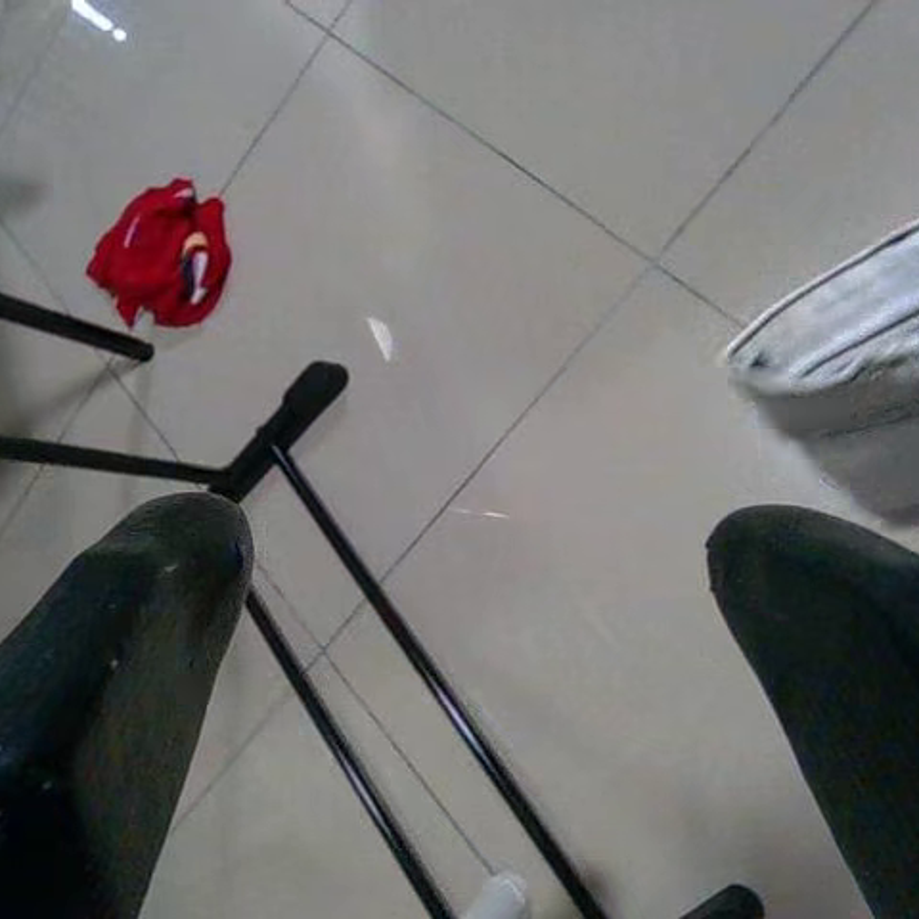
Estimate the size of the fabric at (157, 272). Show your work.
Real size ~ 21.9 cm
Opposite edges: (121, 317), (216, 200)
Size in the image = sqrt((216 - 121)**2 + (317 - 200)**2) = 151 px
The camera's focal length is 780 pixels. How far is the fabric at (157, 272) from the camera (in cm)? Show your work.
Distance from the camera = focal length * real size / size in the image = 780 * 21.9 / 151 = 113.1 cm
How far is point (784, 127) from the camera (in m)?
0.735
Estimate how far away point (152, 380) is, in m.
1.094
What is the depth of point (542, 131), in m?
0.848
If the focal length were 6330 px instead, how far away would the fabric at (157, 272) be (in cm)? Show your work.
Distance from the camera = focal length * real size / size in the image = 6330 * 21.9 / 151 = 918.1 cm
